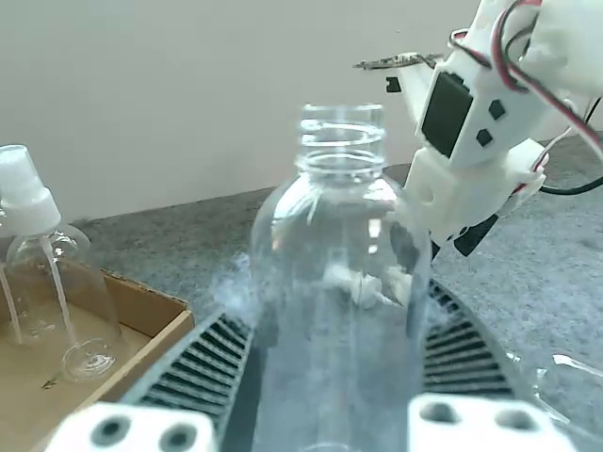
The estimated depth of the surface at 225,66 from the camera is 0.404 m.
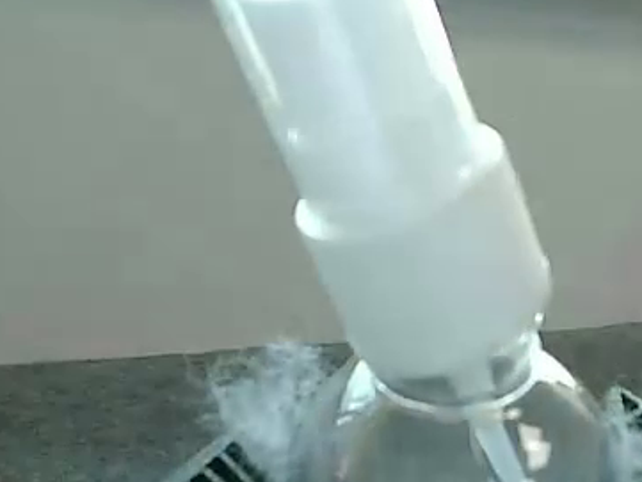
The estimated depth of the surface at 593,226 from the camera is 0.554 m.
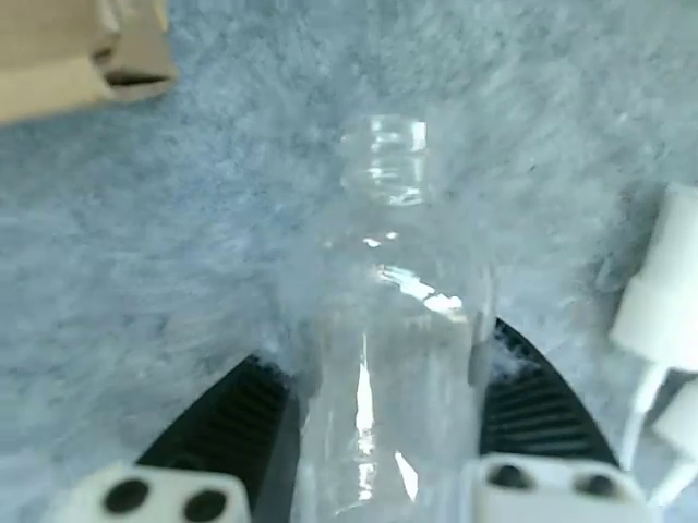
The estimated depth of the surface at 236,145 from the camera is 0.109 m.
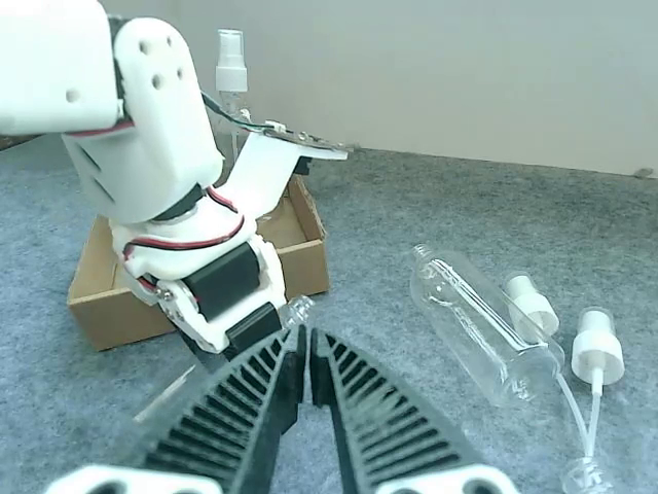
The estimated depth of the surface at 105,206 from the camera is 0.175 m.
